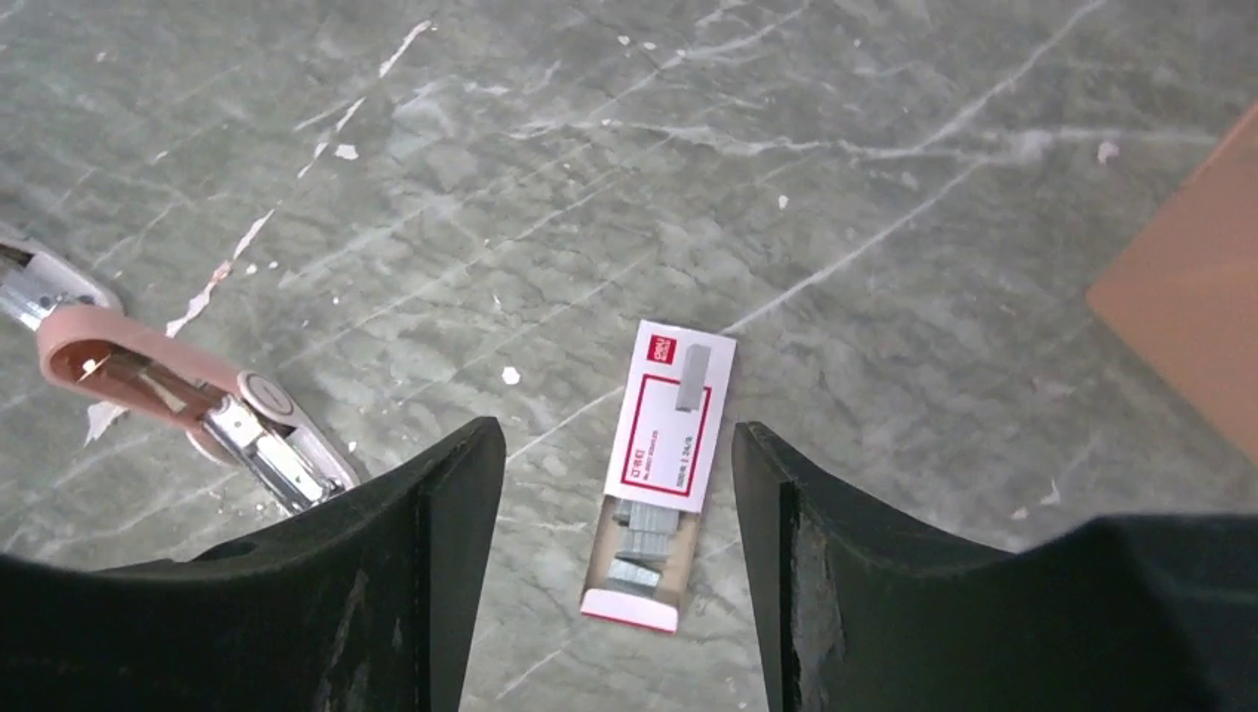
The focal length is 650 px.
how long is the thing, the red-and-white cardboard box at (666,430)
A) 7.9 inches B) 13.9 inches C) 2.6 inches D) 4.5 inches
D
I'm curious how wide the red-and-white cardboard box at (666,430) is.
A) 2.7 inches B) 1.5 inches C) 0.9 inches
B
the depth at the red-and-white cardboard box at (666,430)?
A) 9.7 inches B) 13.5 inches
A
